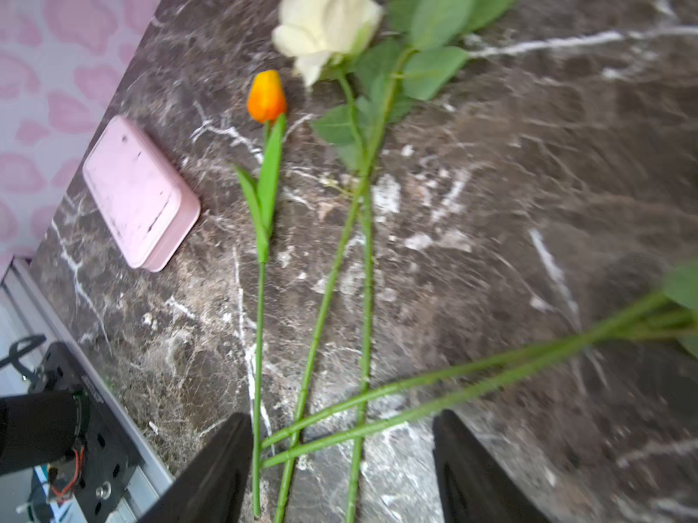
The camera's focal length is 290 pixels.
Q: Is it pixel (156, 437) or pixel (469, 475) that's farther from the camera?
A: Pixel (156, 437)
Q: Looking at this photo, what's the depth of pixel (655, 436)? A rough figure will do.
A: 15 cm
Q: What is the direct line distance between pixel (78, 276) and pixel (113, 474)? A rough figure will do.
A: 24 cm
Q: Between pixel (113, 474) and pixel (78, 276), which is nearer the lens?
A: Pixel (113, 474)
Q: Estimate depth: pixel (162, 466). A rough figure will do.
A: 25 cm
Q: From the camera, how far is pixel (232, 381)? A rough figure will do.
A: 24 cm
